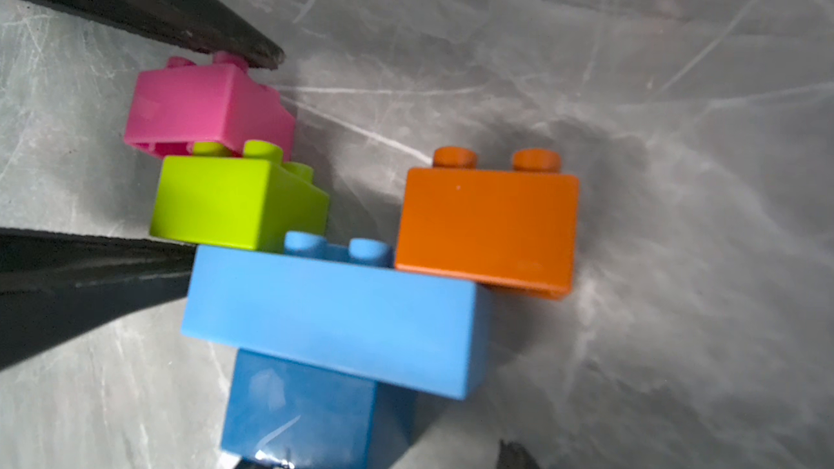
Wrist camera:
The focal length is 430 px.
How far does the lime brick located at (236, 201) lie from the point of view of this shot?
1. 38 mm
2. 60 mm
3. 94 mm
3
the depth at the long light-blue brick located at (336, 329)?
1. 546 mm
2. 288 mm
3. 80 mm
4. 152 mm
3
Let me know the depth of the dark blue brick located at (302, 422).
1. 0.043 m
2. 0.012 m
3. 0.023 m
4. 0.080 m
4
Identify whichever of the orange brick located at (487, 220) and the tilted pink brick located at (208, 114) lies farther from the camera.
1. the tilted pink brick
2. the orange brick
1
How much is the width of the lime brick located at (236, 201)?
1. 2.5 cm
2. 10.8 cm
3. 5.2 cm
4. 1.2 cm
1
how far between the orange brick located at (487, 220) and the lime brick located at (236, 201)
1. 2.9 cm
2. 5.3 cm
2
